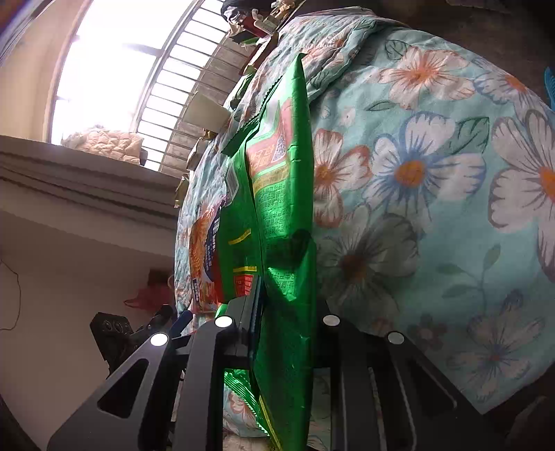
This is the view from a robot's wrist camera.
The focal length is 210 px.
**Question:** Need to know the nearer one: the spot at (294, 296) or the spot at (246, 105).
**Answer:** Should be the spot at (294, 296).

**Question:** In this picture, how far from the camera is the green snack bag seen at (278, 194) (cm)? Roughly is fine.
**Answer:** About 9 centimeters.

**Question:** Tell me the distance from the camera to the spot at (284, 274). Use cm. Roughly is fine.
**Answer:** Depth: 9 centimeters.

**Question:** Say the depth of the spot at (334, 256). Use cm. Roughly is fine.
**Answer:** 13 centimeters or so.

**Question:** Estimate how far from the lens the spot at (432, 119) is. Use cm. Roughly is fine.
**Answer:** Roughly 8 centimeters.

